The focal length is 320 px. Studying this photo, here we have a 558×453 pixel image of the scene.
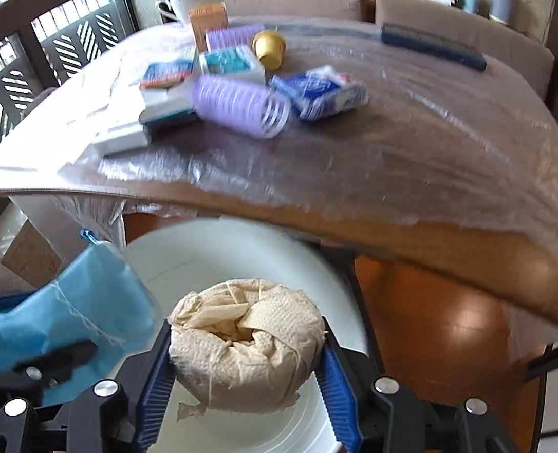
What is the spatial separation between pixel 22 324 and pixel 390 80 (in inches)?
14.77

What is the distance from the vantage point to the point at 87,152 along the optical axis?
25.1cm

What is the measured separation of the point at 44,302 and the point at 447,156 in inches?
11.49

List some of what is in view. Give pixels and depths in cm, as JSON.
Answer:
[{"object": "beige crumpled paper wad", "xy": [246, 347], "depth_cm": 8.6}, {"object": "blue bag", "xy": [67, 317], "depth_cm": 13.9}, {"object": "white mug", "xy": [190, 3], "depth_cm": 38.5}, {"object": "blue-white packet", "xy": [318, 93], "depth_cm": 23.3}, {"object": "dark blue bar", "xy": [431, 40], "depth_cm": 36.5}, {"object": "wooden table", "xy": [416, 152], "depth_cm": 22.6}]

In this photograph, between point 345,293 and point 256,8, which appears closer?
point 345,293

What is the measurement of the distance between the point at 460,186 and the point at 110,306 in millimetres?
250

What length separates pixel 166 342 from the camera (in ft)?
0.30

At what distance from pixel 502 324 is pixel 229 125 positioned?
1209mm

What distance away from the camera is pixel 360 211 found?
19.1 cm

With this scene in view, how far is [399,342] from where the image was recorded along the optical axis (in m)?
0.94

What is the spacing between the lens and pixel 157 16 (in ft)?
4.37

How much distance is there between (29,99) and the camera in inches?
38.47

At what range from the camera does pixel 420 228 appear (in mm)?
182

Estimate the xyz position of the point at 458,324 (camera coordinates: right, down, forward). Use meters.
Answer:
(0.644, 0.327, 0.959)

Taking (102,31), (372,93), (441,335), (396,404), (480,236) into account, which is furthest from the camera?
(102,31)

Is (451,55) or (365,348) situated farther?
(451,55)

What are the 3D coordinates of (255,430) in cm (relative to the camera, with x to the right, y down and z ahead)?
(-2.5, 26.7, 35.5)

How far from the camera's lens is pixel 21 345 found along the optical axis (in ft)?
0.37
